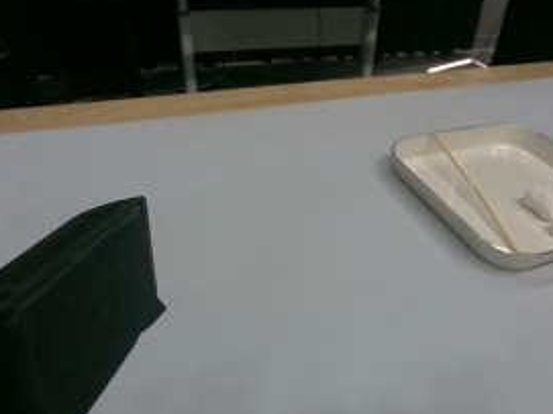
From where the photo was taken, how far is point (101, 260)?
2.85 inches

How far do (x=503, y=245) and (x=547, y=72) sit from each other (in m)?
0.452

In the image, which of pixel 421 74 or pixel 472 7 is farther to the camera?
pixel 472 7

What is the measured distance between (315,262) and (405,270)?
0.178 ft

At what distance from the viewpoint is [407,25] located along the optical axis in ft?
6.976

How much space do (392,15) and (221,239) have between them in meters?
2.109

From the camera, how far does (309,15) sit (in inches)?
70.21

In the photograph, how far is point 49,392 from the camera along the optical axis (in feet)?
0.205

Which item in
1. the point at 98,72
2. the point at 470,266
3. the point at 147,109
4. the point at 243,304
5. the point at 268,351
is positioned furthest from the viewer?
the point at 98,72

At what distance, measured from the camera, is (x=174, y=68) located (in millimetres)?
1826

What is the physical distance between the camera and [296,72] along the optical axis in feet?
6.806

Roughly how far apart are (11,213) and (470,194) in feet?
1.039

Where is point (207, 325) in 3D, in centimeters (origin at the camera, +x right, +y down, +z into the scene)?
(-3.4, 6.0, 23.2)

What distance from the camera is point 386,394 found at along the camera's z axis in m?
0.199

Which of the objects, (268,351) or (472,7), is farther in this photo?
(472,7)

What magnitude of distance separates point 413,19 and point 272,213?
2149 millimetres

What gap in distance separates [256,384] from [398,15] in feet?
7.273

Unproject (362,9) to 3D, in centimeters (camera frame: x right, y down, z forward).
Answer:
(35.0, -80.9, 176.1)

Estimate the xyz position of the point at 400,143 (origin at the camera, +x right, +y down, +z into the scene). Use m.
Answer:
(0.101, -0.051, 0.350)

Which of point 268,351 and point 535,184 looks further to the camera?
point 535,184

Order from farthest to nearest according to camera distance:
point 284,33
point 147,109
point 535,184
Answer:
point 284,33 → point 147,109 → point 535,184

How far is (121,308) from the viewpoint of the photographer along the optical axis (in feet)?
0.258

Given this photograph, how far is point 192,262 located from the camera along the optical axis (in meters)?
0.268
